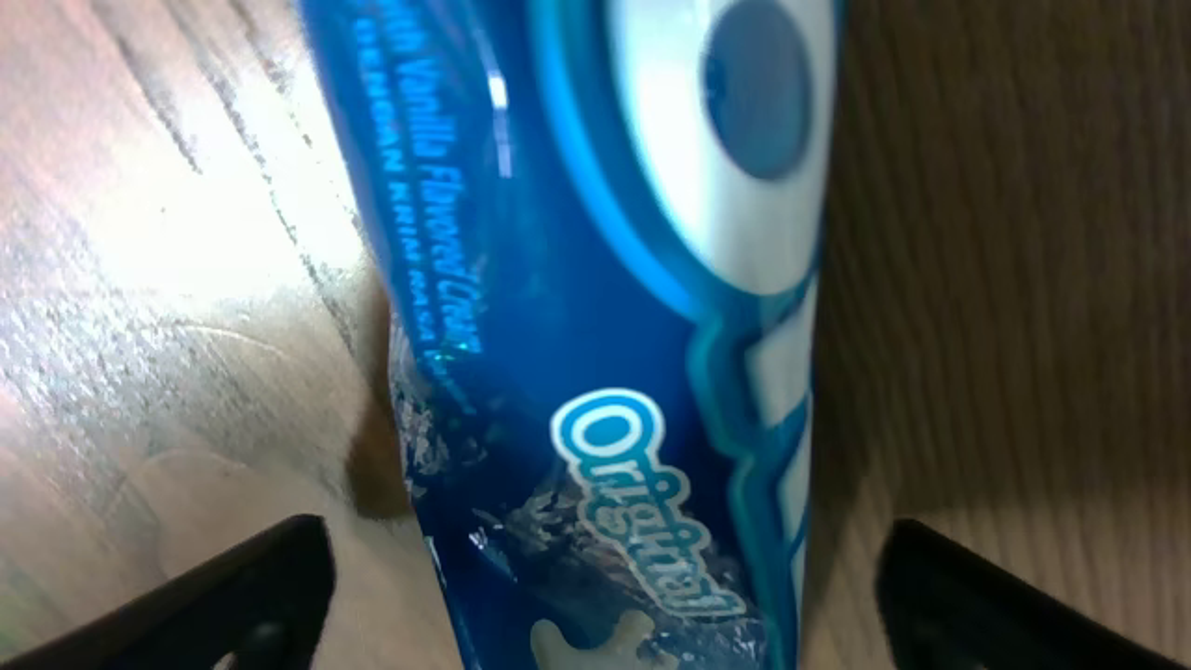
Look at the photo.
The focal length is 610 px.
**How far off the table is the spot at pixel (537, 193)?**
4.0 cm

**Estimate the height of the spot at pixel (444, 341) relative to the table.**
3.7 cm

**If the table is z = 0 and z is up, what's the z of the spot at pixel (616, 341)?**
4.0 cm

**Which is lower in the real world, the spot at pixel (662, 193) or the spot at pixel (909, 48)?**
The spot at pixel (909, 48)

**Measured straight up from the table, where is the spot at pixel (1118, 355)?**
0.0 cm

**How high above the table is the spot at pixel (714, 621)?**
3.7 cm

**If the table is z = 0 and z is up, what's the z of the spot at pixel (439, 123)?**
3.9 cm

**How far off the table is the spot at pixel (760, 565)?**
3.9 cm

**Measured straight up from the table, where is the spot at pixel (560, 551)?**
3.5 cm

